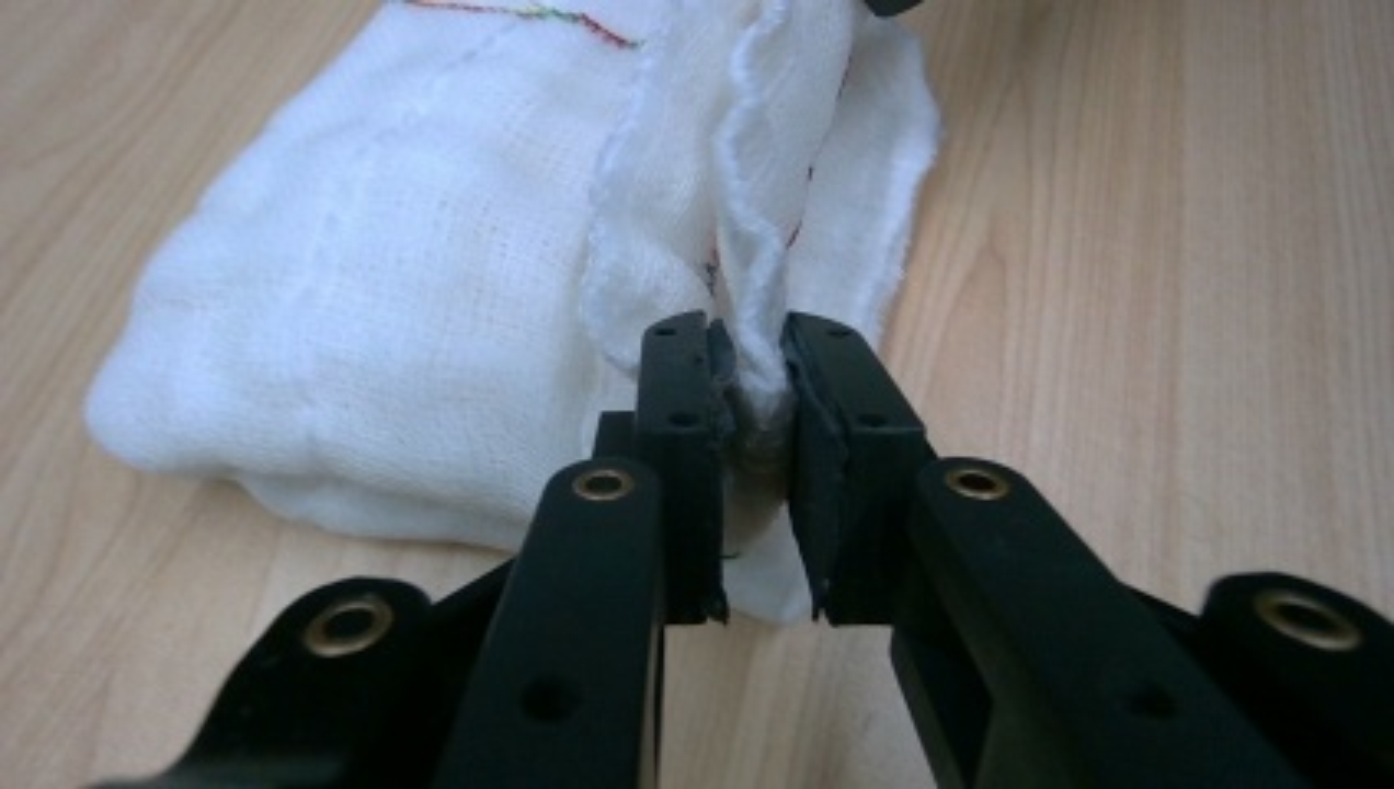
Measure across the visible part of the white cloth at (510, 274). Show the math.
Real size ~ 13.2 cm
Endpoints: (146, 274), (899, 274)
Size in the image = 899 - 146 = 753 px
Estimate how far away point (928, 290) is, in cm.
15.1
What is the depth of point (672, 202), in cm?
10.0
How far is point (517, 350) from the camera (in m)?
0.099
